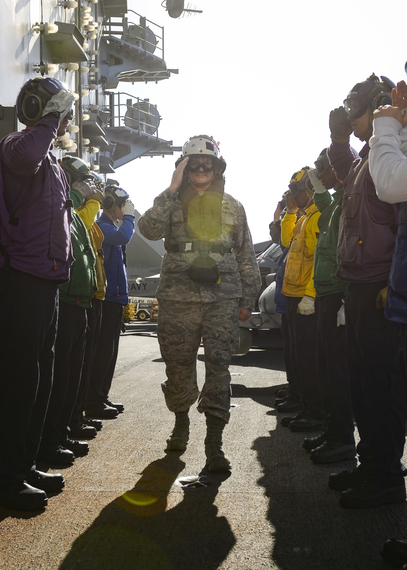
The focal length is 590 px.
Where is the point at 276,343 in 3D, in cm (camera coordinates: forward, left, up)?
(1341, -166, -132)

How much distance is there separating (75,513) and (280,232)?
5.40m

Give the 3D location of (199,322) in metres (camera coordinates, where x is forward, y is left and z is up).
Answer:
(4.24, 0.03, -0.27)

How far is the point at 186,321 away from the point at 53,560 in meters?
2.04

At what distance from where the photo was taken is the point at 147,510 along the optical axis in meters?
3.07

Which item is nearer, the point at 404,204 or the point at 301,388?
the point at 404,204

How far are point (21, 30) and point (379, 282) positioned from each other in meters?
6.34

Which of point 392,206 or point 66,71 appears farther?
point 66,71

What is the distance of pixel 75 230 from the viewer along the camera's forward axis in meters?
4.39

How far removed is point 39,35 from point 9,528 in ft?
26.0

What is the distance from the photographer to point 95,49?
66.1ft

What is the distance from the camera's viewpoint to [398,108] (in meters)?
2.64

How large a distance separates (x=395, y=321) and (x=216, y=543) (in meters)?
1.27

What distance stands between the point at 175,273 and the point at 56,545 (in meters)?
2.12

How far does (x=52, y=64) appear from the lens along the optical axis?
8.90 metres

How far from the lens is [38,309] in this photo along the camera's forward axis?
3.18 metres

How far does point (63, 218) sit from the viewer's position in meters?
3.40

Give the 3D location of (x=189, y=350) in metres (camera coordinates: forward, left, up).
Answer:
(4.25, 0.10, -0.47)

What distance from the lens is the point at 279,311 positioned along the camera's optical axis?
6477 mm

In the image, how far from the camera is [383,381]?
322cm

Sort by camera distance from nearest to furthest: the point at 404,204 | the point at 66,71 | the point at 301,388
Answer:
the point at 404,204 → the point at 301,388 → the point at 66,71

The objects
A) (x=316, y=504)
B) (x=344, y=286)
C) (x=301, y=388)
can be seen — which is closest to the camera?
(x=316, y=504)

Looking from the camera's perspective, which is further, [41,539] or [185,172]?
[185,172]
